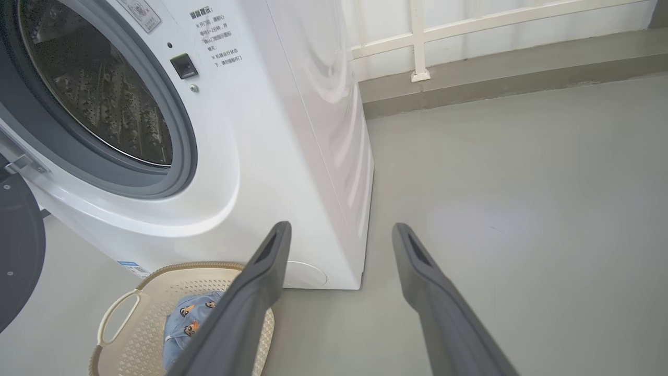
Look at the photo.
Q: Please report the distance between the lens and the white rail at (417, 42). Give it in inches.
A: 35.3 inches.
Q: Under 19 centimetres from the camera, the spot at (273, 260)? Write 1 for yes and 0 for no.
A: 1
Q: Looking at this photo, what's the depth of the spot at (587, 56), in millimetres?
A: 788 millimetres.
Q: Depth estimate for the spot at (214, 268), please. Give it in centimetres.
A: 49.0 centimetres.
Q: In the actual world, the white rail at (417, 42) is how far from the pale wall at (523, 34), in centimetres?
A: 41.3 centimetres.
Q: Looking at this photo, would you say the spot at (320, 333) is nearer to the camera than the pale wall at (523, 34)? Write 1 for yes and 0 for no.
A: 1
